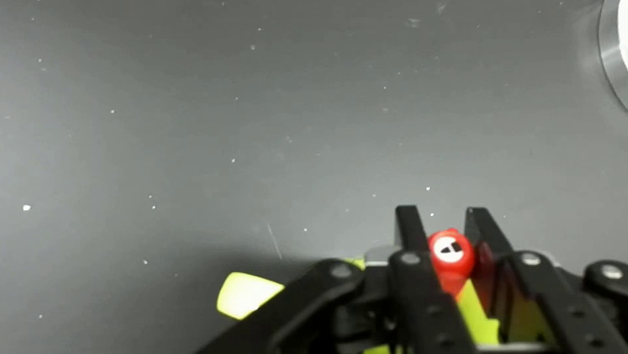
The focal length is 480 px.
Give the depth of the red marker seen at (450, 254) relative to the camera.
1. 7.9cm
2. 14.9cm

2.

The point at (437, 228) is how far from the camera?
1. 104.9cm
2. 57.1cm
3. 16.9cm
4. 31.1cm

4.

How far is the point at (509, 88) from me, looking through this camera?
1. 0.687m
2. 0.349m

2.

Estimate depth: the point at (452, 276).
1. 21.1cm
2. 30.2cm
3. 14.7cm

3.

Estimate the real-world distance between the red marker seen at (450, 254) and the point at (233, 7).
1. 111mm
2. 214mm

2.

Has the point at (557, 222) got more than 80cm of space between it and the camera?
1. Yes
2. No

2.

